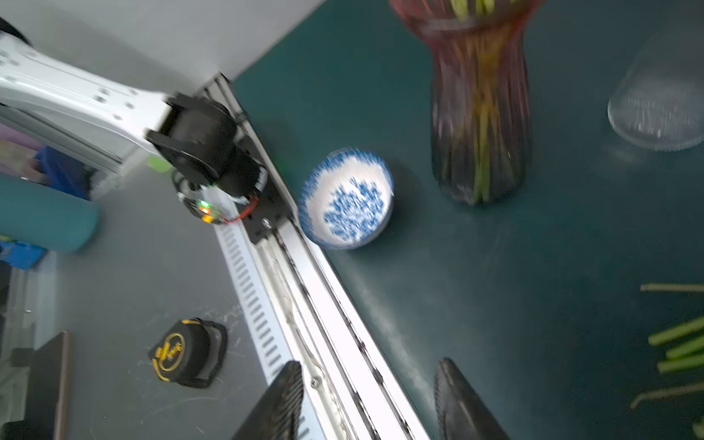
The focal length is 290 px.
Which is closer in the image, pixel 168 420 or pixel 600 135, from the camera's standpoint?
pixel 600 135

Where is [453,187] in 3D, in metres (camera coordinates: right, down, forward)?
(0.119, -0.036, 0.330)

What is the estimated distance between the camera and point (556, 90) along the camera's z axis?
35.9cm

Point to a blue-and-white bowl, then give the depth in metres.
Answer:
[345, 198], 0.373 metres

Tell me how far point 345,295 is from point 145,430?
31.0 centimetres

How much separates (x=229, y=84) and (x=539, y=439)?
74.4 cm

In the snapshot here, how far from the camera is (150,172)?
620 millimetres

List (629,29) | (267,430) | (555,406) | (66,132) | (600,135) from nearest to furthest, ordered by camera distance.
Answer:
(267,430) → (555,406) → (600,135) → (629,29) → (66,132)

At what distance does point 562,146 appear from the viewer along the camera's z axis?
32.8 cm

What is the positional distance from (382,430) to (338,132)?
380 mm

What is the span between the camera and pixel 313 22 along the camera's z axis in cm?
63.1

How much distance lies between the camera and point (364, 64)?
51.3 cm

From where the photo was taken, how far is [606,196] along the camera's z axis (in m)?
0.29

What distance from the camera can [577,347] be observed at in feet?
0.83

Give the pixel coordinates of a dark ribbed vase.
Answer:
[480, 97]

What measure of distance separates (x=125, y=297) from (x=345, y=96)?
49.0 cm

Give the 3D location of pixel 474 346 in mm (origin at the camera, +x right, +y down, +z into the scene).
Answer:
(122, 117, 282)

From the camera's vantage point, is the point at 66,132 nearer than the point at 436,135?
No

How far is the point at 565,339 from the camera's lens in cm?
25.8
